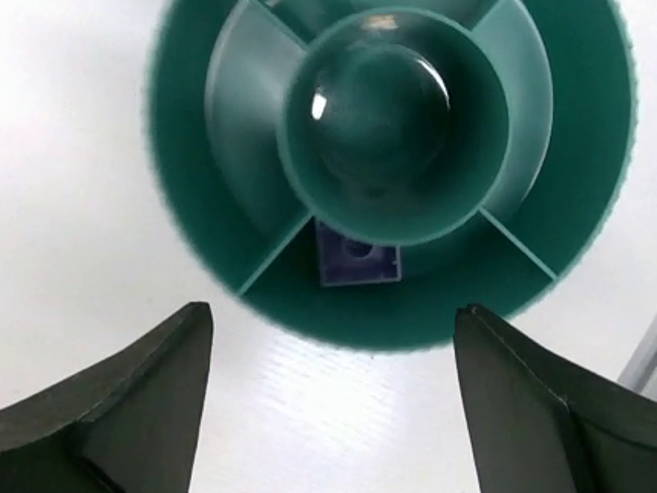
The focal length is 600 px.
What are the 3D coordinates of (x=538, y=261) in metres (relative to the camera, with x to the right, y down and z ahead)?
(0.067, 0.005, 0.189)

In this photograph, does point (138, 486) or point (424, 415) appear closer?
point (138, 486)

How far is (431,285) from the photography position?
24.0 cm

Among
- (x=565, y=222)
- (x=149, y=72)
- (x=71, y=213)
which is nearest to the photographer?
(x=149, y=72)

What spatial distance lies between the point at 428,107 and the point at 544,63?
4.9cm

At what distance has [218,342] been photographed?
0.304 meters

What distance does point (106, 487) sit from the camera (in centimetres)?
8.3

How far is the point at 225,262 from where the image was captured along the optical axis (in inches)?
8.05

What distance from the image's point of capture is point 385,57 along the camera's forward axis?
23.9 centimetres

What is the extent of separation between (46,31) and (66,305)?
13.0 centimetres

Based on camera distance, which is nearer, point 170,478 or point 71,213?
point 170,478

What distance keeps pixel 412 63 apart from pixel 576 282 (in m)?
0.135

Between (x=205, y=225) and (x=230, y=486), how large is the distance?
0.178 m

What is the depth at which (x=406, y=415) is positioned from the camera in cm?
31.1

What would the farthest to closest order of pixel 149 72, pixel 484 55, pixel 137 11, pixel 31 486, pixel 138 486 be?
pixel 137 11 → pixel 149 72 → pixel 484 55 → pixel 138 486 → pixel 31 486

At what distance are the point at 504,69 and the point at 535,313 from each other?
0.396 ft

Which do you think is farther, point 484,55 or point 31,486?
point 484,55

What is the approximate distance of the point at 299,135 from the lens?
193mm

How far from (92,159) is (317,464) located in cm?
19.1

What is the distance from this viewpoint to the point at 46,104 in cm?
27.7

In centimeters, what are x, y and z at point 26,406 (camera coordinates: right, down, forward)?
(-4.3, 2.3, 8.8)

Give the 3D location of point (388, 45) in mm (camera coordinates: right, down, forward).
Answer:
(23, -79, 234)

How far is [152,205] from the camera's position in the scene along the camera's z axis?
0.943 ft
